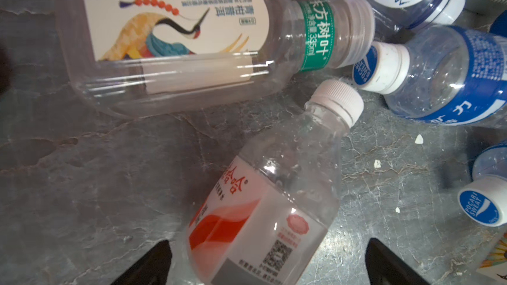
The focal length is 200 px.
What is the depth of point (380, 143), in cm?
17.5
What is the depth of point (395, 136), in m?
0.18
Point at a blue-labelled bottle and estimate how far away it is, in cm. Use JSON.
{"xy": [461, 76], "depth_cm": 11.7}
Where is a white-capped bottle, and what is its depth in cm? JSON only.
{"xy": [179, 40], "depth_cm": 8.9}
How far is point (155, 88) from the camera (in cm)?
9.5
